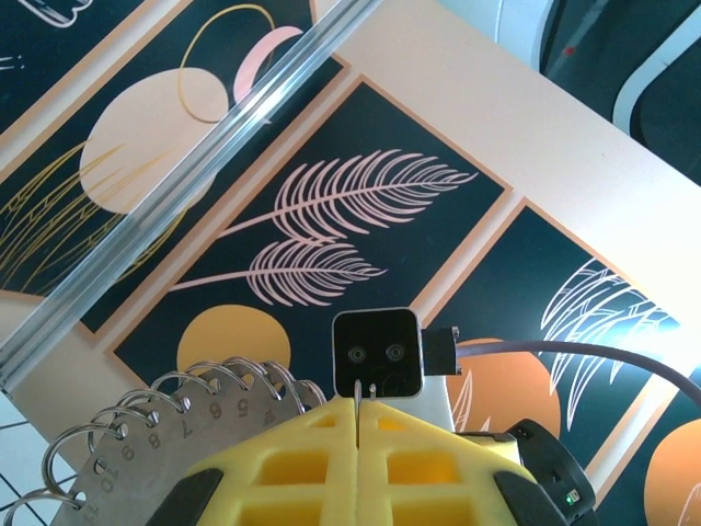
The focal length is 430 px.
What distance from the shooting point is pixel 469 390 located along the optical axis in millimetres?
659

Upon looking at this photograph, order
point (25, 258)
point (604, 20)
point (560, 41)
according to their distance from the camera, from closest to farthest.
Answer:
point (25, 258) → point (604, 20) → point (560, 41)

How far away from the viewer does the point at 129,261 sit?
2.294ft

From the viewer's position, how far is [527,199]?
708mm

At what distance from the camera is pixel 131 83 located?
0.516 metres

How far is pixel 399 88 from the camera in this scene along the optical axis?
2.455 feet

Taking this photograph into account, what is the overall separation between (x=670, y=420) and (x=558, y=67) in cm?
206.1

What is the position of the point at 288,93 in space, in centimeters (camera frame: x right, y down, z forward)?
(-10.3, -29.7, 74.8)

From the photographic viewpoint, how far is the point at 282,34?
2.237ft

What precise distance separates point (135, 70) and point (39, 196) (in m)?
0.191

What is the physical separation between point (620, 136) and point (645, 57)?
153.7cm

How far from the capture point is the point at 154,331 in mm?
685

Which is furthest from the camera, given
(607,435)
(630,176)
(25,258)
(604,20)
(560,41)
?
(560,41)

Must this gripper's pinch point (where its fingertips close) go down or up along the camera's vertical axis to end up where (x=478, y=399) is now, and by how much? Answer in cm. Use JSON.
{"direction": "down", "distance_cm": 16.9}

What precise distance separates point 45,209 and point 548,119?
76.7 centimetres

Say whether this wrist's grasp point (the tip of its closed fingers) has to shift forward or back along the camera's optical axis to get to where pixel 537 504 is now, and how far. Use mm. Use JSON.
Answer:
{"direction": "back", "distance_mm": 37}

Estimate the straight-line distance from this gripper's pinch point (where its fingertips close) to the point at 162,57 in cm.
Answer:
56.7

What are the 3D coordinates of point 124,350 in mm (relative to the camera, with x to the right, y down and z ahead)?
(-354, 134, 680)

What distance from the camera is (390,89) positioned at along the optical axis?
0.749 metres

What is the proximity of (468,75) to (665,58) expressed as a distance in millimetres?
1630

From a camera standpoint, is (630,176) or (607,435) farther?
(630,176)

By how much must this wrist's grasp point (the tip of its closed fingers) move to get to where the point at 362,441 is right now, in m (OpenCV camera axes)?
(0.001, -0.005, -0.021)

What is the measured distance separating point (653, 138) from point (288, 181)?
2.140 metres

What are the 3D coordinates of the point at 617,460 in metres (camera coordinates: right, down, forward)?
(0.399, 0.290, 0.636)

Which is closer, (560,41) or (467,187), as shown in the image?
(467,187)

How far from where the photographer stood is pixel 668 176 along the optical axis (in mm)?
708

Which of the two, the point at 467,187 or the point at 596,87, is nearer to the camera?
the point at 467,187
